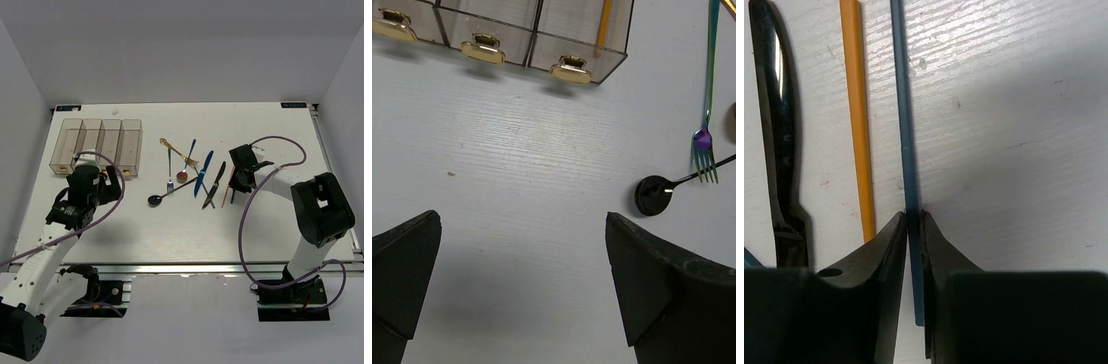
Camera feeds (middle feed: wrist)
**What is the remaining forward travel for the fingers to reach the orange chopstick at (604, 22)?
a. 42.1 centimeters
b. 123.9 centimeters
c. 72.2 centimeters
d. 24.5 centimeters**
d. 24.5 centimeters

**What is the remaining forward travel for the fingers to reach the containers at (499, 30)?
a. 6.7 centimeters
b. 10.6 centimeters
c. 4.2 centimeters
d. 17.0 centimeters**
d. 17.0 centimeters

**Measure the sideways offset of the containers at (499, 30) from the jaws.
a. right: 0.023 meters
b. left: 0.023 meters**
b. left: 0.023 meters

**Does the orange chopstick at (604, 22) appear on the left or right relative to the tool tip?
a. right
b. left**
a. right

